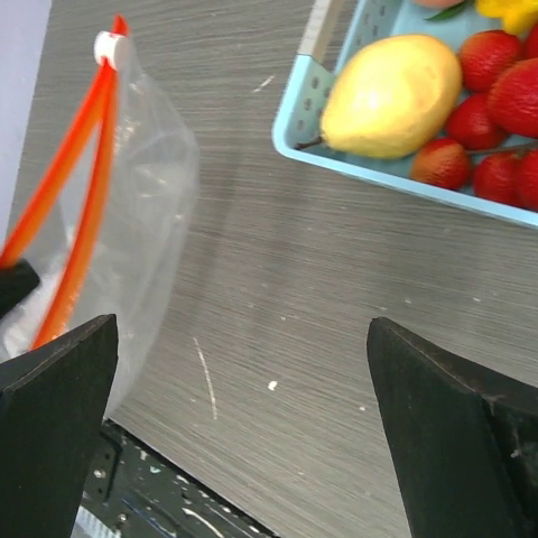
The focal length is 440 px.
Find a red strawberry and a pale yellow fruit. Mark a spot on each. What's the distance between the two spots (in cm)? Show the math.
Red strawberry: pixel (491, 50), depth ≈ 25.8 cm
Pale yellow fruit: pixel (393, 95), depth ≈ 25.8 cm
Offset across the image ≈ 6.4 cm
Depth offset = 25.8 − 25.8 = 0.0 cm
Distance = √(offset across the image² + depth offset²) = √(6.4² + 0.0²) = 6.4 cm
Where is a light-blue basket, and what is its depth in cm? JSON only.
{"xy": [379, 19], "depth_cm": 31.8}
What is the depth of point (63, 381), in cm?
10.6
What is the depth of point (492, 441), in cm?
7.4
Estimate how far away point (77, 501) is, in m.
0.12
